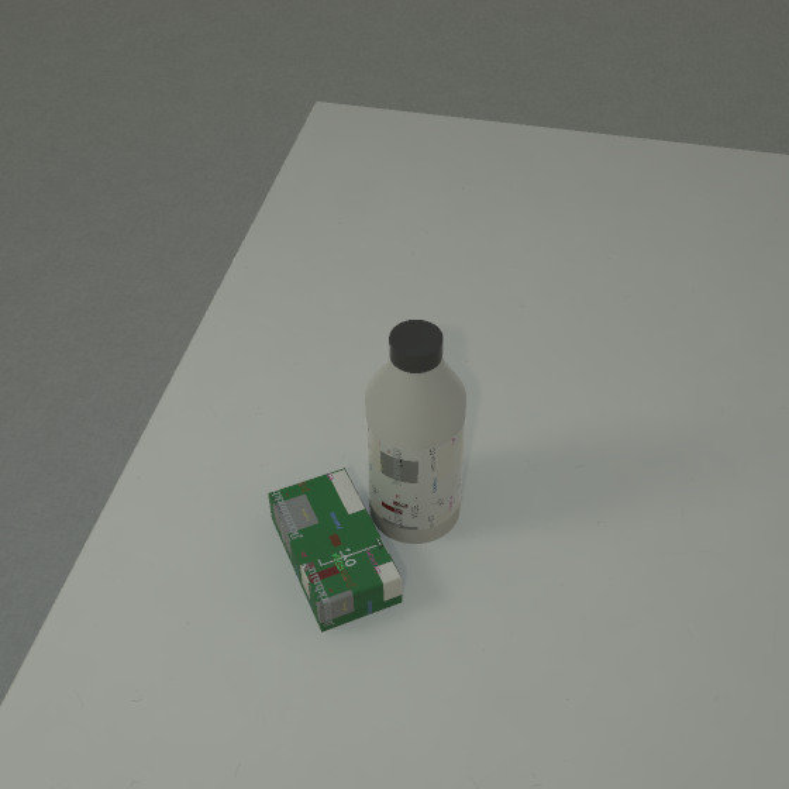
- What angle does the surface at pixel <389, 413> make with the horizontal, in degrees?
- 61 degrees
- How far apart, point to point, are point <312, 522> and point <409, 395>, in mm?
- 115 mm
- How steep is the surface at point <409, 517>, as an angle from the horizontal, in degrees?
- 90 degrees
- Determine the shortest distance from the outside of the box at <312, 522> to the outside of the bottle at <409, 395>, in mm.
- 7 mm
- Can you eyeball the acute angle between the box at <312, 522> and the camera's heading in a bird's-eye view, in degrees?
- 23 degrees
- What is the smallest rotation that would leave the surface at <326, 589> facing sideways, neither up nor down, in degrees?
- 90 degrees
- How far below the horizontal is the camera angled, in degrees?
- 46 degrees
